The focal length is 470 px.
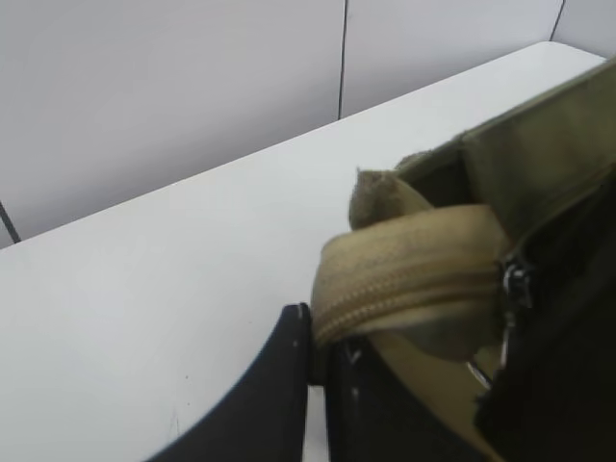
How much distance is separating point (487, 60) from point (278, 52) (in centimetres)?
39.8

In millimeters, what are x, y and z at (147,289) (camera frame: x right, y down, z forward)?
(-115, 53, 340)

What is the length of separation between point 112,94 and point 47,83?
5.0cm

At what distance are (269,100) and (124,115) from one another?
6.17 inches

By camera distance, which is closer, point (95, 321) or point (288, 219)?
point (95, 321)

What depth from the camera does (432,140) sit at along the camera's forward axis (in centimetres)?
50.3

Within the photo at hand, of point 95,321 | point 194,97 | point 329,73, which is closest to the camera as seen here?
point 95,321

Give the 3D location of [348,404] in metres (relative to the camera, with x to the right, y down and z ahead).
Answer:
(0.007, 0.030, 0.076)

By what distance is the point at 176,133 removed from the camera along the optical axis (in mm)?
465

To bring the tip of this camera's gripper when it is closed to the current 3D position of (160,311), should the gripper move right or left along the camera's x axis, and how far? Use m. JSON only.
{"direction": "left", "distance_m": 0.104}

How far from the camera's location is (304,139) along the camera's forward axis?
49.8 centimetres

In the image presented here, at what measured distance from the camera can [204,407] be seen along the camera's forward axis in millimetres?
276

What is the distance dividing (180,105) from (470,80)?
377 mm

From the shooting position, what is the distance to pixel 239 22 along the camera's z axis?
0.442 m

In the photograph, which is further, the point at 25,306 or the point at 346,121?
the point at 346,121

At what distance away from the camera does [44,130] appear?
387 millimetres

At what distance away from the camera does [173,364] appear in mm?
295

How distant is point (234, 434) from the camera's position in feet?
0.220

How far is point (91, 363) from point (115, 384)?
0.93 inches

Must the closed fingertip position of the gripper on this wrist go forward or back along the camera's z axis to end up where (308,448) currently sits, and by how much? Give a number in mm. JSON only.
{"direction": "forward", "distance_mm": 141}

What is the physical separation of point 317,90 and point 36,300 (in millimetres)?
359

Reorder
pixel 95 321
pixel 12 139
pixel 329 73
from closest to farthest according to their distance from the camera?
pixel 95 321 → pixel 12 139 → pixel 329 73

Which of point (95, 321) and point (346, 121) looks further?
point (346, 121)

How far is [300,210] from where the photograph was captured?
0.409 metres

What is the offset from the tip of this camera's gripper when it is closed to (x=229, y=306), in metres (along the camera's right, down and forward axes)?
(-0.057, 0.032, 0.210)

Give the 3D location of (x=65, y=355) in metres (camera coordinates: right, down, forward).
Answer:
(-0.151, 0.088, 0.299)

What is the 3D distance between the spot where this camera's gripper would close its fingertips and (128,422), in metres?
0.199
